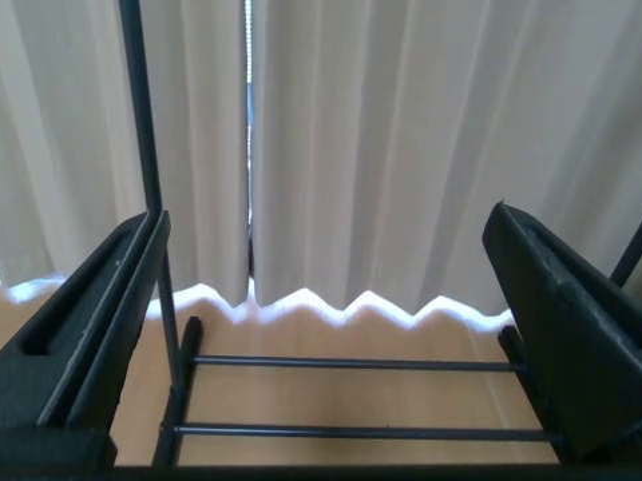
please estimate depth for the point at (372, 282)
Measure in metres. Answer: 1.090
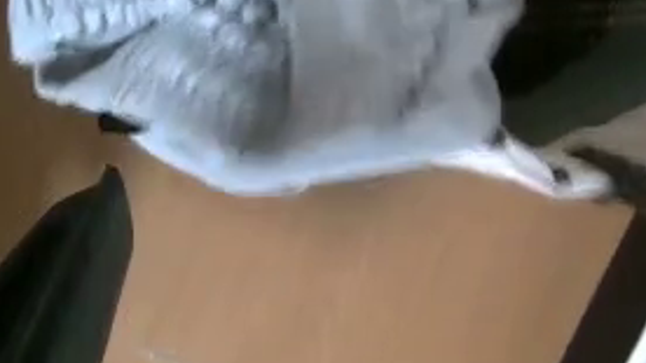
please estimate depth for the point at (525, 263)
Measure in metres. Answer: 0.792
